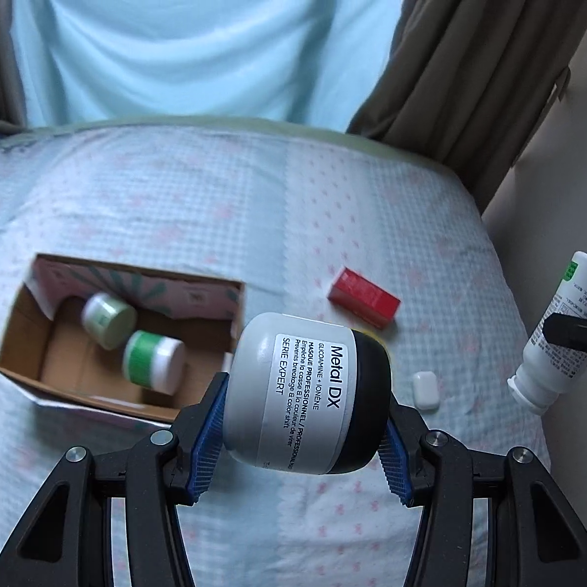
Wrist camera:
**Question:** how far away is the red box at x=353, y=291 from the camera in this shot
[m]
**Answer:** About 0.503 m.

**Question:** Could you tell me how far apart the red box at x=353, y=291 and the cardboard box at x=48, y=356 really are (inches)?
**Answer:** About 21.3 in.

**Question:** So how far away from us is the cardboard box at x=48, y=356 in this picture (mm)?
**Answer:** About 375 mm.

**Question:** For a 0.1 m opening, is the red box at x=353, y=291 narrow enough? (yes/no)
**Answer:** Yes.

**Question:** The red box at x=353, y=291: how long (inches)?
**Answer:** About 4.7 in.

